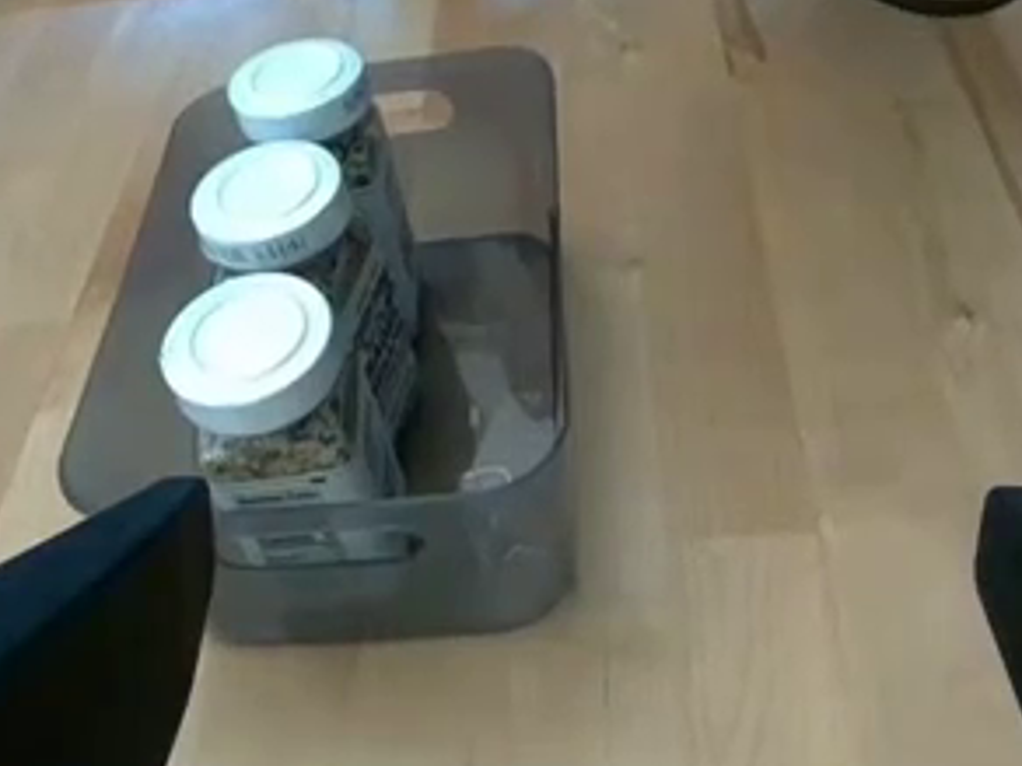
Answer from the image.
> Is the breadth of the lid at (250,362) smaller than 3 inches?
yes
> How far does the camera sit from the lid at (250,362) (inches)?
11.0 inches
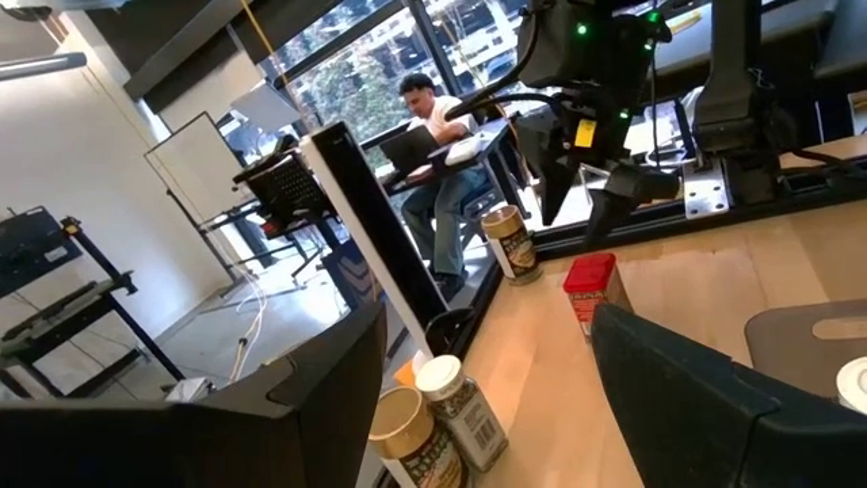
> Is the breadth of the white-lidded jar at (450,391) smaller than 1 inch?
no
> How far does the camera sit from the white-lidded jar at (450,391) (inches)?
15.0 inches
